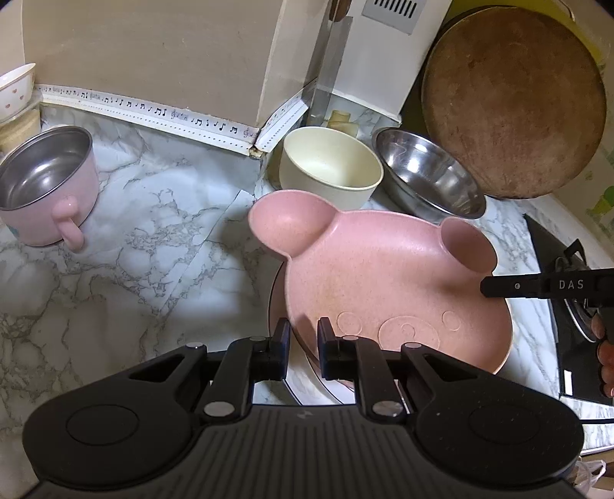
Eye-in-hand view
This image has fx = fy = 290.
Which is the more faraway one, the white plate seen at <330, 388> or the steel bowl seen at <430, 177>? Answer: steel bowl
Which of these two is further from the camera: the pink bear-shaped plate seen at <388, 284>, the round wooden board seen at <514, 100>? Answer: round wooden board
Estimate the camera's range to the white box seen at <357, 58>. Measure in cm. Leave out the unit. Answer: 36.3
